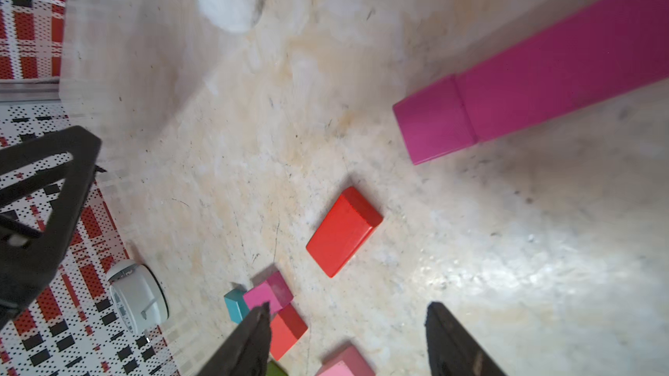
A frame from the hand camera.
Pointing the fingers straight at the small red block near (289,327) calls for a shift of 2.0 inches to the left and 5.3 inches down.
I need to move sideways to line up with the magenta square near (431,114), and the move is 1.6 inches to the right.
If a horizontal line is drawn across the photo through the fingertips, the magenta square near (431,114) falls above it.
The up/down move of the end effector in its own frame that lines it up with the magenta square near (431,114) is 2.3 inches up.
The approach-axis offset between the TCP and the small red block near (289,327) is 3.8 inches.
